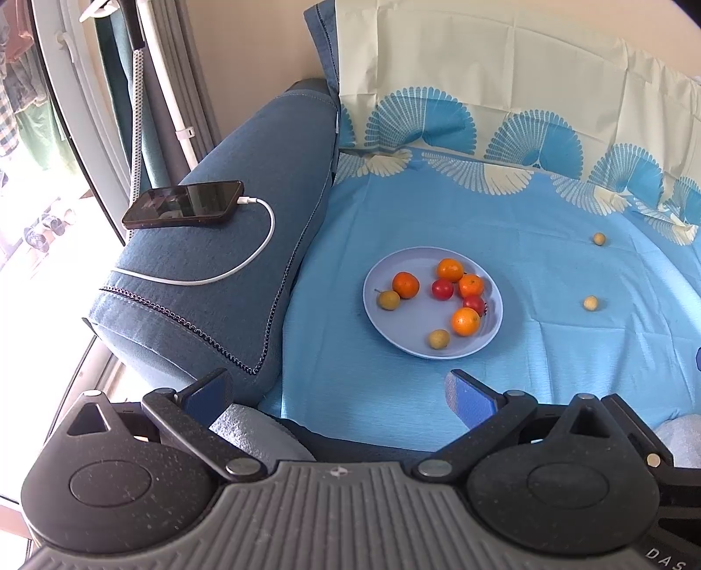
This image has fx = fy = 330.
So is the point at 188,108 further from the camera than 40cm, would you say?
Yep.
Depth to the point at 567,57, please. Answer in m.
0.444m.
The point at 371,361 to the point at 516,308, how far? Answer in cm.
22.9cm.
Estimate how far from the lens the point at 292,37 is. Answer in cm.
69.1cm.
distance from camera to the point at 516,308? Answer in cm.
42.6cm.
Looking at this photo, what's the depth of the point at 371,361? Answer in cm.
38.9cm.
